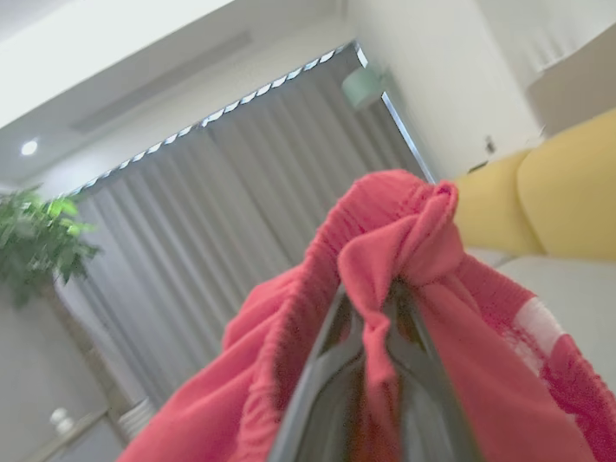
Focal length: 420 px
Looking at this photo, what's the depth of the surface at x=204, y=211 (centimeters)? 368.1 centimeters
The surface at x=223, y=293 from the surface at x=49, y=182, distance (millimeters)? 1647 millimeters
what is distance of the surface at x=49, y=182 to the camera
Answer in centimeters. 372.4 centimeters
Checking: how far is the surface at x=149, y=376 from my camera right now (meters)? 3.658 meters
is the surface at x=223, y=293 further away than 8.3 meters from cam nope
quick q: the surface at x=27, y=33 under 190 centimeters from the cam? nope
